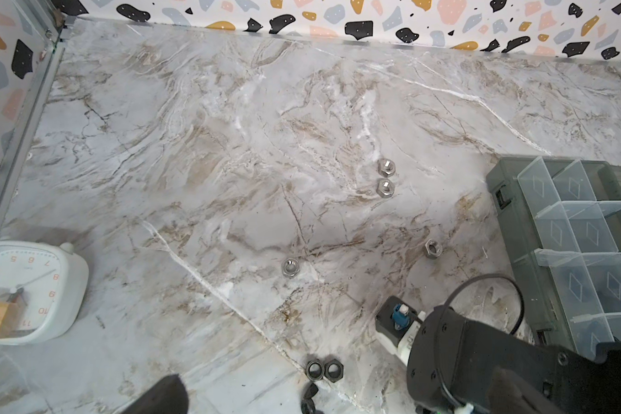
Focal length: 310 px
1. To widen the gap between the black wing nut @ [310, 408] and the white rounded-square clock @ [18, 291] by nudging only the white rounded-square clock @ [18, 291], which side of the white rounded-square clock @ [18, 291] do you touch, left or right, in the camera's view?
right
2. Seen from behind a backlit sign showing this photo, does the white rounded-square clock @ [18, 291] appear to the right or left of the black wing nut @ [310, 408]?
right
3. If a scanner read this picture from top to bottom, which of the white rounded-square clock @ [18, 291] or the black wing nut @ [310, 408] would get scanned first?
the white rounded-square clock
